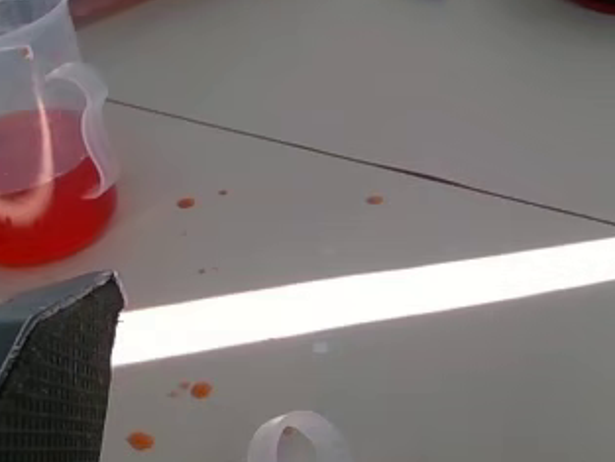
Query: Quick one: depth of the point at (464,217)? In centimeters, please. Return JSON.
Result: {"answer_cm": 31.0}
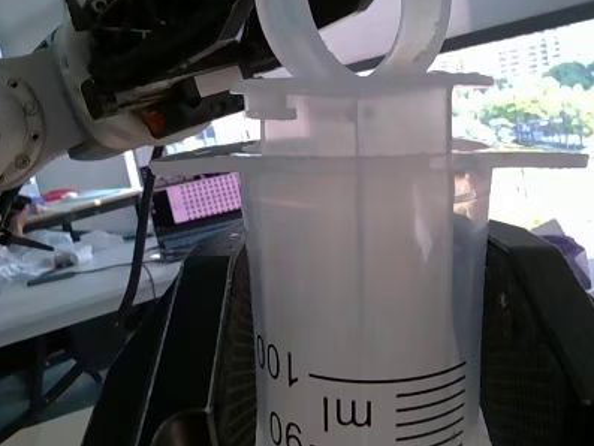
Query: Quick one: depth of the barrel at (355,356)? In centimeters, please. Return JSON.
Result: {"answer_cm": 7.8}
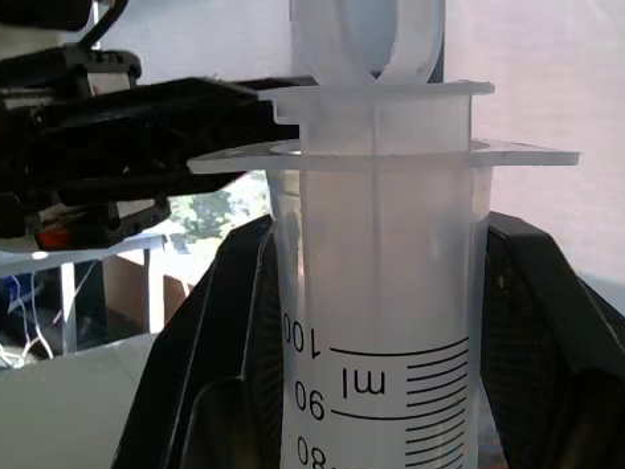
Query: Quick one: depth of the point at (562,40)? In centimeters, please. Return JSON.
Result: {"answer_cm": 71.4}
